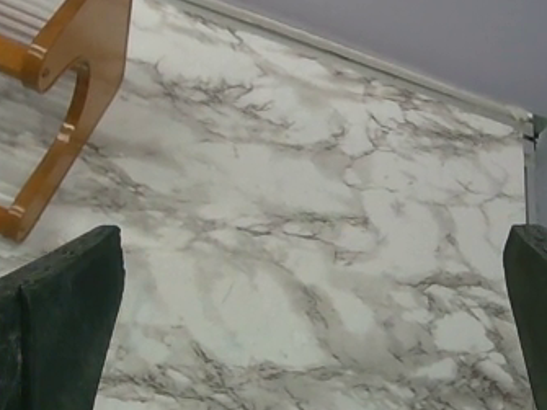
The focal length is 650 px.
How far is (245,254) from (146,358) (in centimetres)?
11.7

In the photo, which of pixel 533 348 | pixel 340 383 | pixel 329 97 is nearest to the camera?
pixel 533 348

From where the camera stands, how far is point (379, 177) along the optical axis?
2.077 ft

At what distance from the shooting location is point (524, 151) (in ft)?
2.343

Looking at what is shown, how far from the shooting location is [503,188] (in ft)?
2.185

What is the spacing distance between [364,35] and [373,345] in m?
0.353

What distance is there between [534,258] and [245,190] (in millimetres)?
471

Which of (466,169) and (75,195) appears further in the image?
(466,169)

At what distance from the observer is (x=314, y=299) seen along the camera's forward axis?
0.550 meters

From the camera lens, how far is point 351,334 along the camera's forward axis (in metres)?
0.542

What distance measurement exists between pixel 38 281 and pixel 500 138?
667 millimetres

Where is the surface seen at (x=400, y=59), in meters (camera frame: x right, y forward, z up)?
(0.147, 0.724, 0.168)

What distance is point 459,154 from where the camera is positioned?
676 millimetres

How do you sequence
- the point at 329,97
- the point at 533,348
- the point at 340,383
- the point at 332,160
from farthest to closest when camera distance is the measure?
1. the point at 329,97
2. the point at 332,160
3. the point at 340,383
4. the point at 533,348

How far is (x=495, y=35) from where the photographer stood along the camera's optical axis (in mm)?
671

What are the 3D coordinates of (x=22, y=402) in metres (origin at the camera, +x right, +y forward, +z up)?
(-0.039, 0.107, -0.031)

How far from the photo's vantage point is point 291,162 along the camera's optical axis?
24.22 inches

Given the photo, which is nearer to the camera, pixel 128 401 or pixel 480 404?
pixel 128 401

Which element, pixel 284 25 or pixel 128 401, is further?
pixel 284 25

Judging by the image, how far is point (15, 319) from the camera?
10.4 cm

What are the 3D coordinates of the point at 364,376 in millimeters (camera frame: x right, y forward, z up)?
(75, 527, -138)

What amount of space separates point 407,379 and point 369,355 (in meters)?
0.037

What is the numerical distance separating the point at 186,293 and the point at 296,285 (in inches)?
3.60
